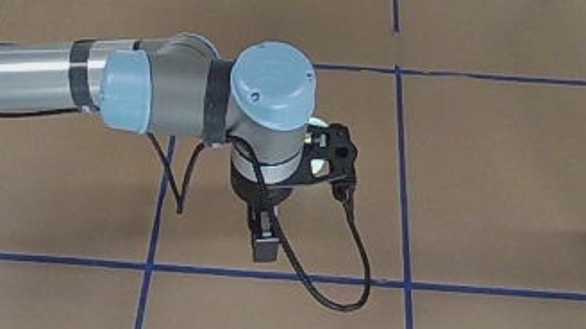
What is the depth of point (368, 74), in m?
1.235
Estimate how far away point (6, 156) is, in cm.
113.3
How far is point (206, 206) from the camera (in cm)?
108.1
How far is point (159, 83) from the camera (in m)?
0.589
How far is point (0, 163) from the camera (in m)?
1.125
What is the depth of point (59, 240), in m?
1.051
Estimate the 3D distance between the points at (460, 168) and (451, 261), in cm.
16.5
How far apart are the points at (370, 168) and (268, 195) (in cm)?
45.4
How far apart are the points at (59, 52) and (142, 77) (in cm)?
18.1
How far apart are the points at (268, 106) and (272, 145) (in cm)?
6.2
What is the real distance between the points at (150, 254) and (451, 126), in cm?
56.0
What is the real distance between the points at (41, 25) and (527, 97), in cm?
93.8
